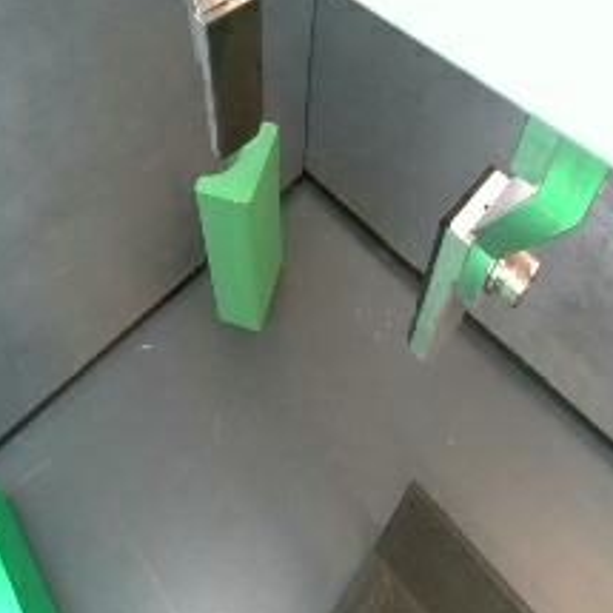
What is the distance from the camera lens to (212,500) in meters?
0.28

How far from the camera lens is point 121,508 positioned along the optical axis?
27.7cm

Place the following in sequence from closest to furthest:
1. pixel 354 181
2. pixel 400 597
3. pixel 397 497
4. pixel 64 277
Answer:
1. pixel 400 597
2. pixel 397 497
3. pixel 64 277
4. pixel 354 181

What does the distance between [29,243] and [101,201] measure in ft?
0.17

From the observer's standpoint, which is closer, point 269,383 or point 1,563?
point 1,563

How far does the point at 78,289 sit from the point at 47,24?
13.5 centimetres

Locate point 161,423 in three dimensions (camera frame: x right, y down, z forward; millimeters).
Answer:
(-100, 60, 304)

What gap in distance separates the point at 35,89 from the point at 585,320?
385 mm

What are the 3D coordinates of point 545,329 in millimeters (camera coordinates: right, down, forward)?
(165, 12, 311)

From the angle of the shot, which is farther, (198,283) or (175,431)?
(198,283)

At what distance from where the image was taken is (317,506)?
0.28m

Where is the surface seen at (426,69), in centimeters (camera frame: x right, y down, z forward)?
(9.5, -14.1, 35.5)

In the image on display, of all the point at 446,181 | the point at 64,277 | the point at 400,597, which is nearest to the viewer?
the point at 400,597

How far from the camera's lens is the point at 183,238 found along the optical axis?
35.0 cm

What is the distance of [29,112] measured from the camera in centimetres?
29.0

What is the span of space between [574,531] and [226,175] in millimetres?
268

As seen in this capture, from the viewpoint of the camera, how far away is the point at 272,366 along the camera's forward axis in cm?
32.6

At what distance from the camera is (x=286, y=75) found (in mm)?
392

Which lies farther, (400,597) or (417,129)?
(417,129)

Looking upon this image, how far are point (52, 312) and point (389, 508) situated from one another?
0.807ft

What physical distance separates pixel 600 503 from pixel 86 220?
36.9 centimetres

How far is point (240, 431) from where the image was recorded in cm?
30.2

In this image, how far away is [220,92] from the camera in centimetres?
12.6
